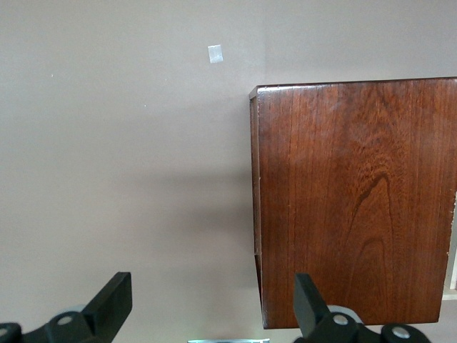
L/R of the box seen at (353, 201) w.r.t. gripper	right
tool tip to the box seen at (353, 201) along axis	19.6 centimeters
